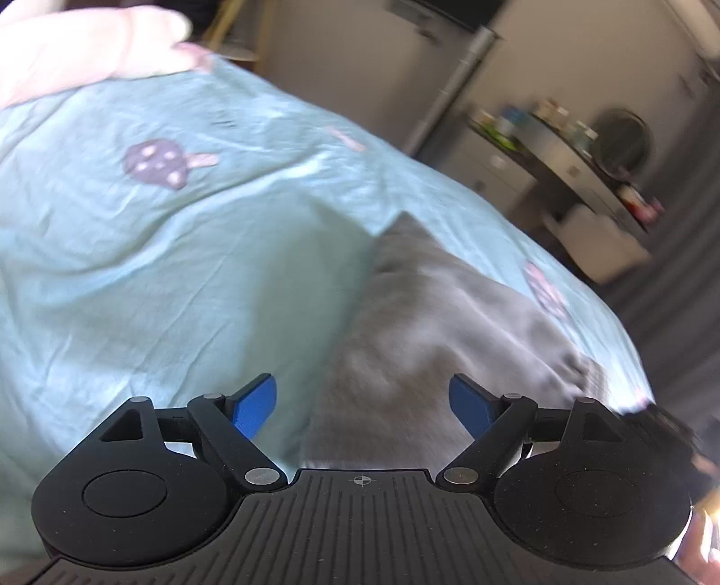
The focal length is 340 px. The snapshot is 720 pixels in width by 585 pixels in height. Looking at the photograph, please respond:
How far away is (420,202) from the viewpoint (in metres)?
0.506

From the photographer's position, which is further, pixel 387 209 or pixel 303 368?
pixel 387 209

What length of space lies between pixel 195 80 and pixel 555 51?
1.799 m

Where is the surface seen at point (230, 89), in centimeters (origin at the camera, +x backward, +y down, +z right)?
(-48.3, -37.7, -23.6)

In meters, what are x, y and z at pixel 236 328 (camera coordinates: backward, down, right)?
(-0.237, 0.020, -0.093)

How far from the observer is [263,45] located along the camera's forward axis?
1.499m

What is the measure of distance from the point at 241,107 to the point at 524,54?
166.2cm

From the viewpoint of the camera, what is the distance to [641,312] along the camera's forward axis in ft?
4.240

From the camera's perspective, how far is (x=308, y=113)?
1.799 feet

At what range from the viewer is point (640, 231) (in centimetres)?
140.9

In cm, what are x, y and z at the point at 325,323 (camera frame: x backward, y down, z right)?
(-27.9, 1.8, -3.1)

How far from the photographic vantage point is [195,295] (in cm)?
23.7

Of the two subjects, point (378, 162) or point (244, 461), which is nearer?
point (244, 461)

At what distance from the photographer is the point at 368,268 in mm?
346

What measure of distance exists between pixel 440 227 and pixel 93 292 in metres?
0.443

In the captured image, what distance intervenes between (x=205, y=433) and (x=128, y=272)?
20.9 cm

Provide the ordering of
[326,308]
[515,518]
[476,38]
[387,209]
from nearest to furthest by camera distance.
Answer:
1. [515,518]
2. [326,308]
3. [387,209]
4. [476,38]

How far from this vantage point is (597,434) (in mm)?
74

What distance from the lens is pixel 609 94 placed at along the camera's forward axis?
126.0 cm

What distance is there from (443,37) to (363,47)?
0.450 m

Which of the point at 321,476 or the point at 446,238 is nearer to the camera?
the point at 321,476

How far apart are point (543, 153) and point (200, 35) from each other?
191.6 centimetres

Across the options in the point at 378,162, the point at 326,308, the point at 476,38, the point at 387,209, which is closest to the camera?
the point at 326,308
